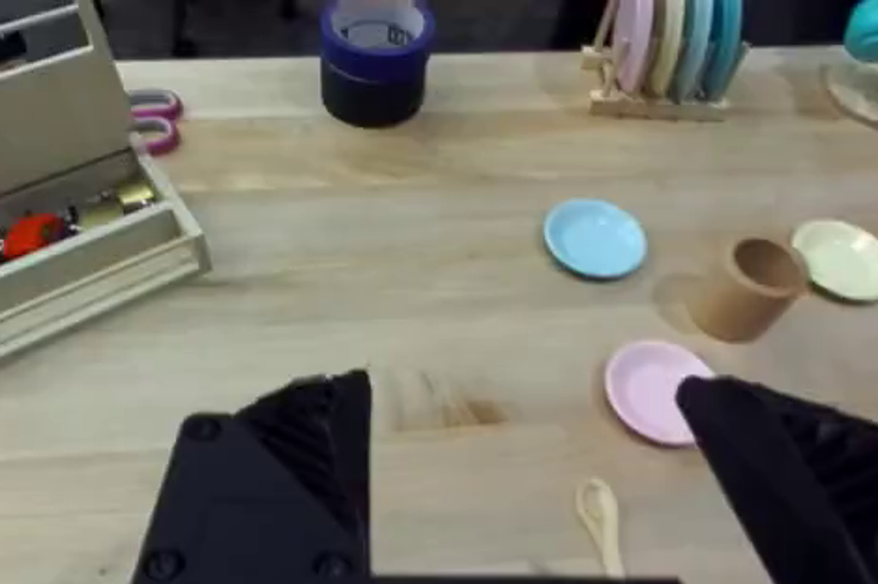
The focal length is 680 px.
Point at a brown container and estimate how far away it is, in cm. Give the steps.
Location: (755, 283)
Edge pixels: (717, 259), (775, 317)
Apparent span = √((775 - 717)² + (317 - 259)²) = 82 px
Real span ≈ 5.6 cm
Distance from the camera = focal length × real span / apparent span = 680 × 5.6 / 82 = 46.4 cm
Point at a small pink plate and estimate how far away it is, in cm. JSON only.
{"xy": [650, 365], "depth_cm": 47.6}
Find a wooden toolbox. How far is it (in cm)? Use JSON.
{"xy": [10, 143], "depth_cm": 47.0}
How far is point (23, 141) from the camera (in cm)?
47.5
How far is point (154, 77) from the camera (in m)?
0.640
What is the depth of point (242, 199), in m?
0.557
